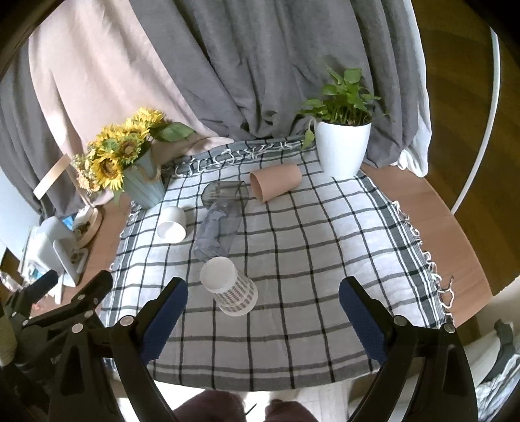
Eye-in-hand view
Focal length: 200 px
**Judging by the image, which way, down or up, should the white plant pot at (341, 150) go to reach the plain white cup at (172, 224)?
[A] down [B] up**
A

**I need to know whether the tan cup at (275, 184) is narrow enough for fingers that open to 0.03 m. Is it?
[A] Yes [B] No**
B

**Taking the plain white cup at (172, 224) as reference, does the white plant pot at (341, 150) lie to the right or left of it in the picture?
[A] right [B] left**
A

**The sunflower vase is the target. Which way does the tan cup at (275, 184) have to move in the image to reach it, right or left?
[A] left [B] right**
A

